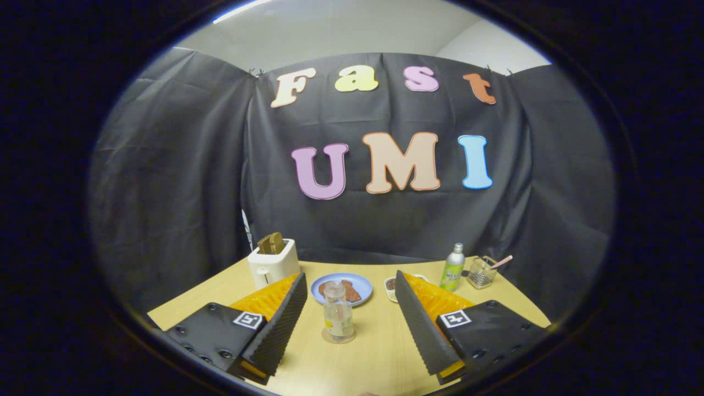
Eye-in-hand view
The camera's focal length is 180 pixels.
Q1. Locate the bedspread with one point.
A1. No bedspread in this image

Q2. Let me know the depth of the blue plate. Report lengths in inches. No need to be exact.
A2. 22

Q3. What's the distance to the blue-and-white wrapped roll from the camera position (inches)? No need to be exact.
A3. Not in the image

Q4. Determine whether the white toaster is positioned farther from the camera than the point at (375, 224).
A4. No

